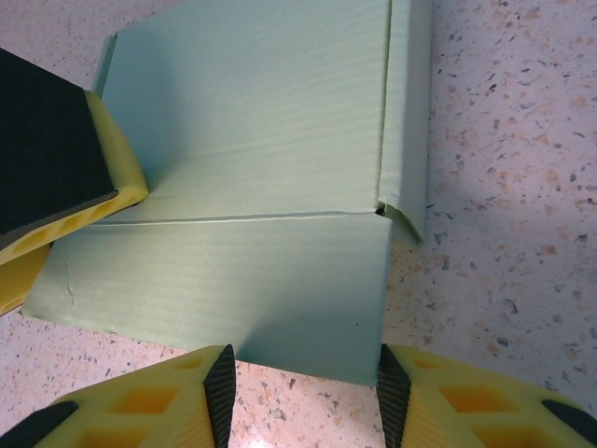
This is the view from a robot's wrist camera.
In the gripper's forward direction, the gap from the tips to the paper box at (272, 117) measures 5.5 centimetres.
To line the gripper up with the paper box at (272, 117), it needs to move 1.0 centimetres left.
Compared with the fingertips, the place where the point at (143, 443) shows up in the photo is lower.
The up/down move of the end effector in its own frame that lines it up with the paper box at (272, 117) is 5.2 centimetres up.
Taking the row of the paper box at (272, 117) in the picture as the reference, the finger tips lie below it.
